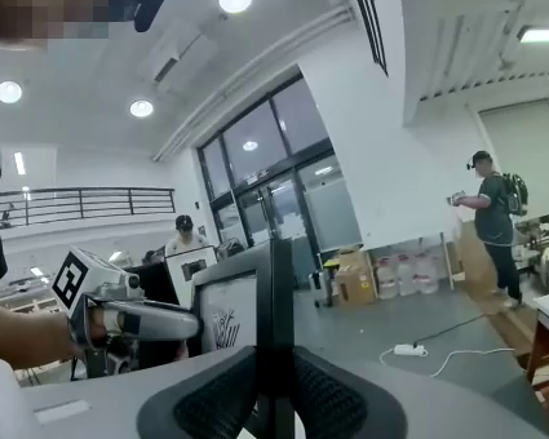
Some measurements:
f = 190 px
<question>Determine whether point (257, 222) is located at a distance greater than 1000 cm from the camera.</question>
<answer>nope</answer>
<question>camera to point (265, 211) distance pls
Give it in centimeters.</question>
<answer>Close to 445 cm.</answer>
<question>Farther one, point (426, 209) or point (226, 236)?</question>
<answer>Point (226, 236), it's more distant.</answer>
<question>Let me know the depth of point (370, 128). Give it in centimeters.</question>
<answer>Its depth is about 297 cm.</answer>
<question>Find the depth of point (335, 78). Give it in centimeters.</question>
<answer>The depth is 321 cm.</answer>
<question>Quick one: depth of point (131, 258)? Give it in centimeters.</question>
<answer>Depth: 435 cm.</answer>
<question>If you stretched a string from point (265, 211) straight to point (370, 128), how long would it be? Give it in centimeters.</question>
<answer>267 cm</answer>
